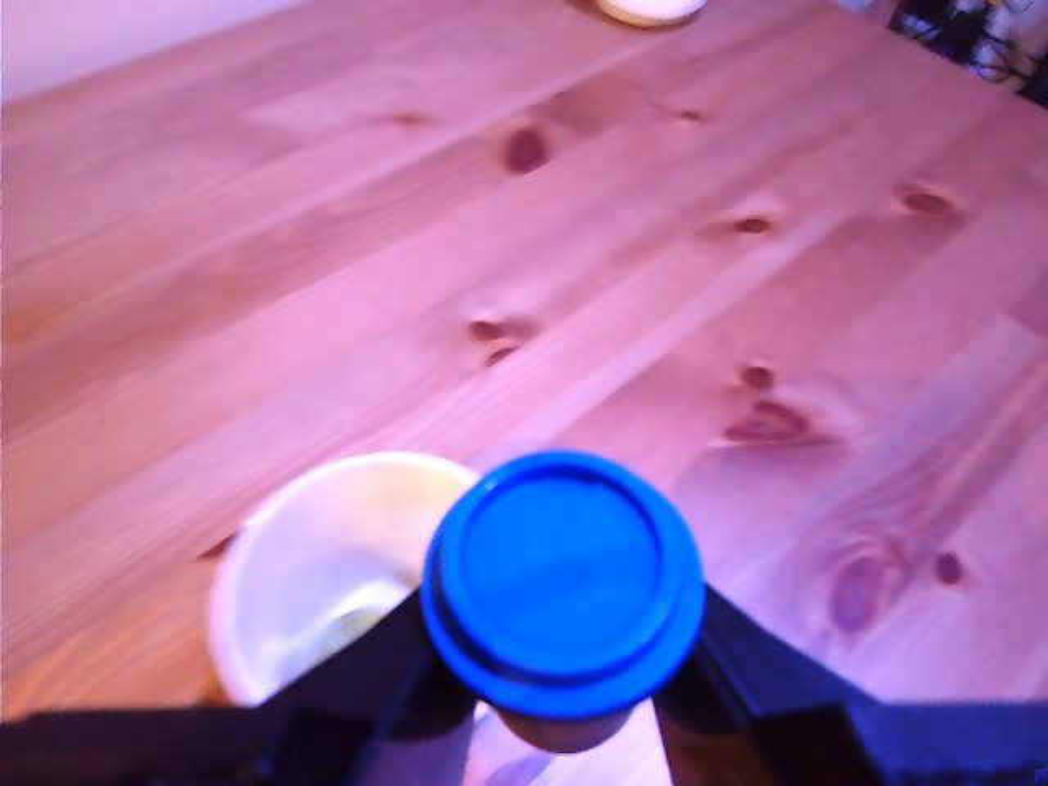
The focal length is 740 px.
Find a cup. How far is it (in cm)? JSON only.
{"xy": [562, 596], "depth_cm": 9.3}
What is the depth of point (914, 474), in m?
0.320
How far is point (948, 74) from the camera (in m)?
0.508
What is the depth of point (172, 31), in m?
0.477
